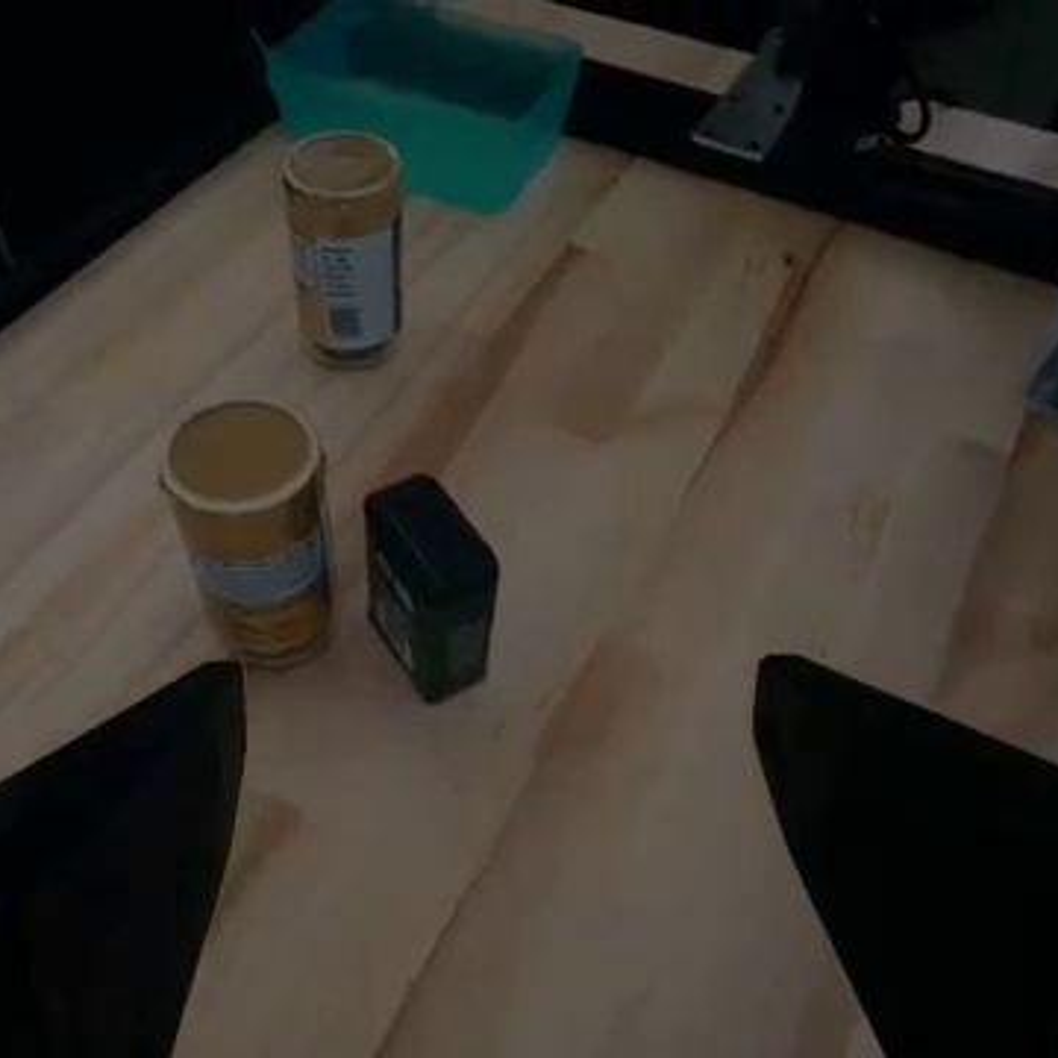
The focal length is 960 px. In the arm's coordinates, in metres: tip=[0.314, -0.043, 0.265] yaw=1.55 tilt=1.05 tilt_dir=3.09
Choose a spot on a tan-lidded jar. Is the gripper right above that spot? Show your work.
Tan-lidded jar: at (342, 174)
Spot straight below the gripper: below the picture
Offset right in the picture ≈ -0.040 m
Offset up in the picture ≈ 0.374 m
Picture right, in the arm's axes = (cos(yaw), sin(yaw)) = (cos(1.55), sin(1.55)) = (0.021, 1.000)
Picture up, in the arm's axes = (-sin(yaw), cos(yaw)) = (-1.000, 0.021)
Move = offset right · picture right + offset up · picture up = -0.040 · (0.021, 1.000) + 0.374 · (-1.000, 0.021) = (-0.375, -0.032) m
New position = tip + move = (0.314, -0.043) + (-0.375, -0.032) = (-0.061, -0.075) m
Distance to move = √((-0.375)² + (-0.032)²) = 0.376 m
Lined up (within 0.02 m)? 0.376 ≥ 0.02, so no
